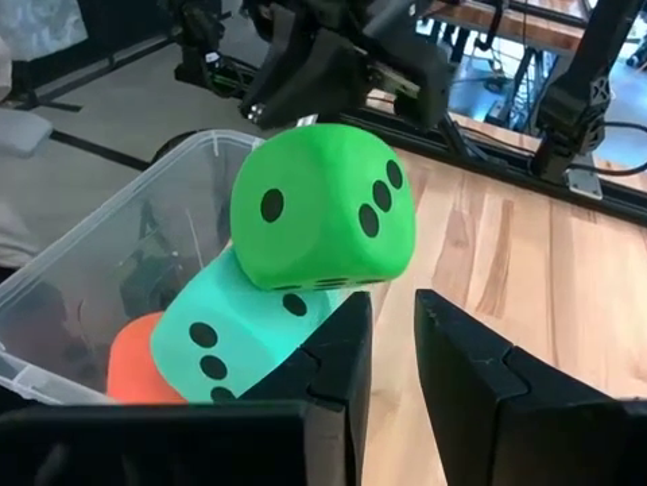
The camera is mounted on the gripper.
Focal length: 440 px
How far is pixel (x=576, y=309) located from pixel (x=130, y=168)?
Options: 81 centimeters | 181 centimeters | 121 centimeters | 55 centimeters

181 centimeters

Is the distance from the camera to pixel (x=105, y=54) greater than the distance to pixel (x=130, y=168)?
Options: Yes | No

Yes

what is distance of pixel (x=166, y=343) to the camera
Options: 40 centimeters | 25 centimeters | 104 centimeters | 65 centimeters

25 centimeters

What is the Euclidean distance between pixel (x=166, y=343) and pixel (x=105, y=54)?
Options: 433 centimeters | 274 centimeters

274 centimeters

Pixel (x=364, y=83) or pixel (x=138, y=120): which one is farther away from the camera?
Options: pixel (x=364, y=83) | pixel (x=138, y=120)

pixel (x=138, y=120)

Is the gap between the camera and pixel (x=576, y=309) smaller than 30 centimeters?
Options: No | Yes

No

